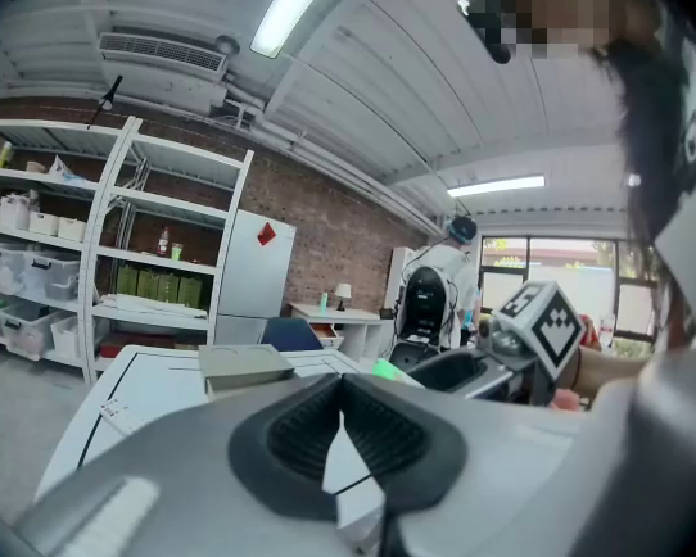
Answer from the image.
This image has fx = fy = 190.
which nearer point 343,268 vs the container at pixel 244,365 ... the container at pixel 244,365
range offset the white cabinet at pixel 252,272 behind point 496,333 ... 128 centimeters
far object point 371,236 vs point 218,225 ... point 371,236
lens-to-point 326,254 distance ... 266 centimeters
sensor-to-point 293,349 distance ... 110 centimeters
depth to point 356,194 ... 288 centimeters
